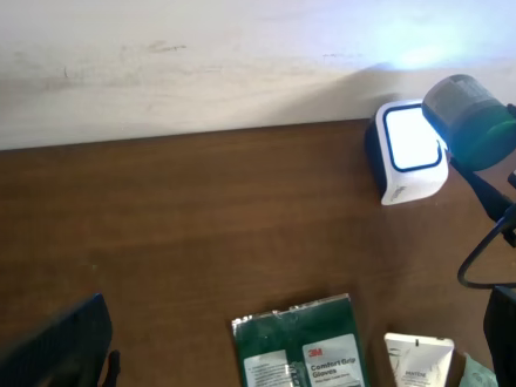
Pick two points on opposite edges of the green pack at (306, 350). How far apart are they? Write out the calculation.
True span ≈ 13.9 cm
Endpoints: (239, 363), (358, 340)
Span in pixels = √((358 − 239)² + (363 − 340)²) = 121 px
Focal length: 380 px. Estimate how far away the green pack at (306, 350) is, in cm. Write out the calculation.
Depth = focal length × true span / span in pixels = 380 × 13.9 / 121 = 43.7 cm
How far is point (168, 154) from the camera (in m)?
0.534
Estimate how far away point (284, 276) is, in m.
0.487
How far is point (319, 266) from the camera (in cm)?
49.7
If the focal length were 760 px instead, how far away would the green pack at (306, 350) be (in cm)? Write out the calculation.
Depth = focal length × true span / span in pixels = 760 × 13.9 / 121 = 87.3 cm
